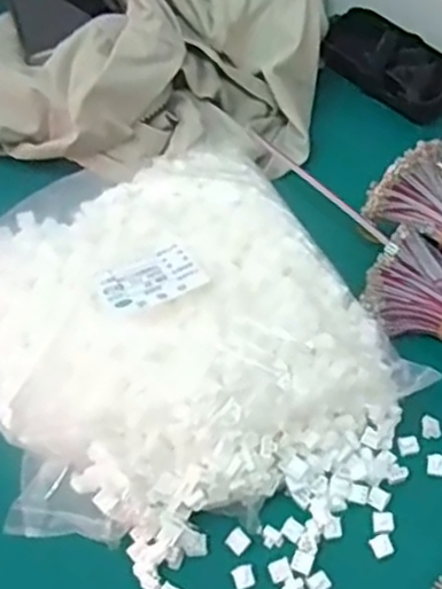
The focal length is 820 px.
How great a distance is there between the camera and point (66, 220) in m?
0.466

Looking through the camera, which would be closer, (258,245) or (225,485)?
(225,485)

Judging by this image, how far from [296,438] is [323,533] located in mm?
46

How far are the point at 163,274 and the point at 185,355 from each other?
44mm

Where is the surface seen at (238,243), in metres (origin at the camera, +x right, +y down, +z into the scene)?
(0.010, -0.027, 0.433)

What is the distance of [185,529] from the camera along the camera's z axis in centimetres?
38.5

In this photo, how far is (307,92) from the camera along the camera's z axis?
1.762ft

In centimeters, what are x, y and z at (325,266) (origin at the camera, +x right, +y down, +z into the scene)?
(5.5, -1.5, 42.6)

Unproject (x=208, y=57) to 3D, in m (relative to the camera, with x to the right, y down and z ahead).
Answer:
(-0.007, -0.148, 0.513)

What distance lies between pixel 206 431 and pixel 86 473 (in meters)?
0.059

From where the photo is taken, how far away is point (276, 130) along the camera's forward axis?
21.52 inches

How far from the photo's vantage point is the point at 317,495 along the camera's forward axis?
1.291ft

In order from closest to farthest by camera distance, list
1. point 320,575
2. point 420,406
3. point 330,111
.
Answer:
1. point 320,575
2. point 420,406
3. point 330,111

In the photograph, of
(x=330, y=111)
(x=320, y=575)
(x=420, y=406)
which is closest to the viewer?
(x=320, y=575)

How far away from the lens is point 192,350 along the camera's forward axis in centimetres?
39.8

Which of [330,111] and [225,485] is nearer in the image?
[225,485]

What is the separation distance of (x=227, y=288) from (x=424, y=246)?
0.109 metres

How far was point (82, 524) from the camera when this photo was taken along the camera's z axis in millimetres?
358

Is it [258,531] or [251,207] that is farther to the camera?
[251,207]

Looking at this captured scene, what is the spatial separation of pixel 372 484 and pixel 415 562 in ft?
0.135

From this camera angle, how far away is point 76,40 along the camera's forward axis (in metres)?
0.505

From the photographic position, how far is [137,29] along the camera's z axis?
480 mm

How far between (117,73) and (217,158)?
74 millimetres
